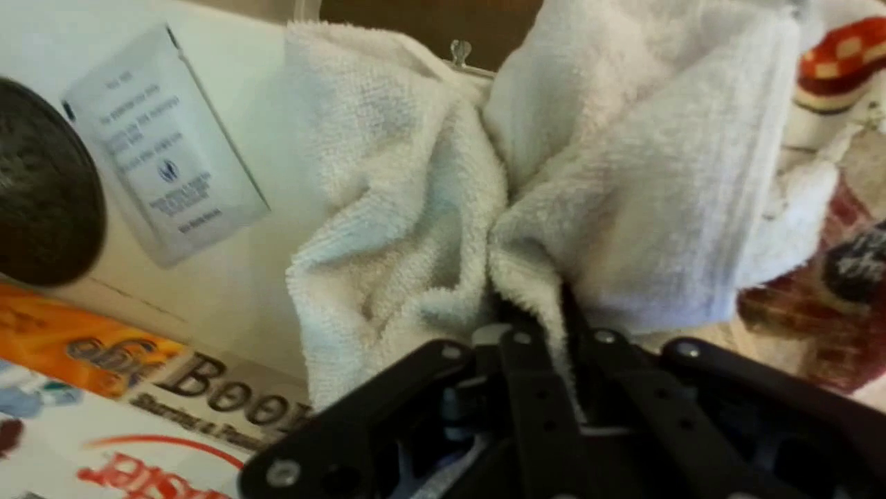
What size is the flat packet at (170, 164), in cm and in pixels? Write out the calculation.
Physical span ~ 8.0 cm
Edge pixels: (111, 57), (213, 243)
Span in pixels = sqrt((213 - 111)**2 + (243 - 57)**2) = 212 px
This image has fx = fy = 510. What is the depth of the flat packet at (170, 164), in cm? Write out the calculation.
Depth = focal length * physical span / span in pixels = 510 * 8.0 / 212 = 19.2 cm
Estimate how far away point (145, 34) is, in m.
0.190
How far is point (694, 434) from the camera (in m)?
0.086
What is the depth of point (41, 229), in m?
0.228
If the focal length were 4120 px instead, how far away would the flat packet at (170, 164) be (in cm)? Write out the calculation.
Depth = focal length * physical span / span in pixels = 4120 * 8.0 / 212 = 155.5 cm
